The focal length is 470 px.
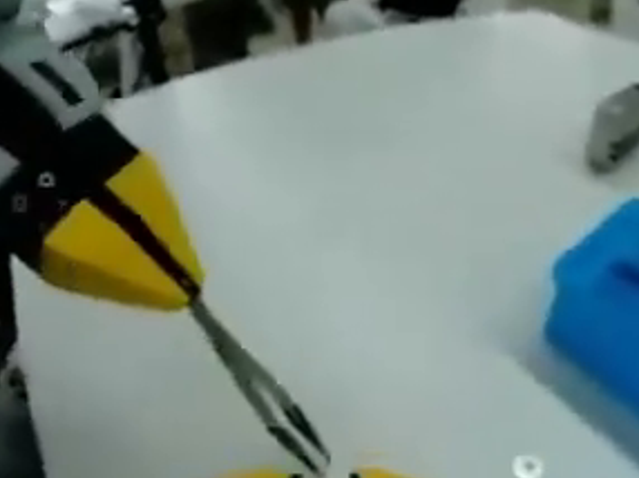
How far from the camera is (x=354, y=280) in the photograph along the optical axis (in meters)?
0.310

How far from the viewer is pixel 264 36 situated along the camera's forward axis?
2172 millimetres

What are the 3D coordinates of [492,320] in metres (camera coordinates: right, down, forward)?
(0.106, 0.050, 0.273)

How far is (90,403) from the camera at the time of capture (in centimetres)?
24.1

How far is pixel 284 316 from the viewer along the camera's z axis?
289 mm

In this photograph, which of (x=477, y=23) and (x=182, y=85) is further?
(x=477, y=23)

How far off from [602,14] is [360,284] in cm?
379.8

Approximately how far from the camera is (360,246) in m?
0.337

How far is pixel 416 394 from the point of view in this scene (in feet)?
0.782

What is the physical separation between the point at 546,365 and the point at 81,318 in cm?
29.9

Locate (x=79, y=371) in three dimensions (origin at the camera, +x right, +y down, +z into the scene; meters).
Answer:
(-0.149, 0.083, 0.259)

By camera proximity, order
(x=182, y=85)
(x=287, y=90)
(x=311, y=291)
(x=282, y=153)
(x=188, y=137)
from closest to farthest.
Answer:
(x=311, y=291), (x=282, y=153), (x=188, y=137), (x=287, y=90), (x=182, y=85)

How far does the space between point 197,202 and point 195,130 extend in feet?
0.514

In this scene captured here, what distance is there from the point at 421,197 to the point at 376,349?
0.160m

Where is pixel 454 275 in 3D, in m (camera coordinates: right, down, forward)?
(0.090, 0.025, 0.306)

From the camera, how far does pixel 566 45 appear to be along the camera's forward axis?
0.748 m

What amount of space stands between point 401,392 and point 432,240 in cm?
13.1

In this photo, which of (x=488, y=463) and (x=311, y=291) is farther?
(x=311, y=291)

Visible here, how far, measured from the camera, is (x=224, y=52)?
94.58 inches

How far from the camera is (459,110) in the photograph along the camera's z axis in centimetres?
51.3

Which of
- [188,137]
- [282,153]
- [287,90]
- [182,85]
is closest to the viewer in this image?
[282,153]

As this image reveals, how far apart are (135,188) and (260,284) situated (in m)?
0.180

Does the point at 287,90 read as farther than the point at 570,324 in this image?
Yes
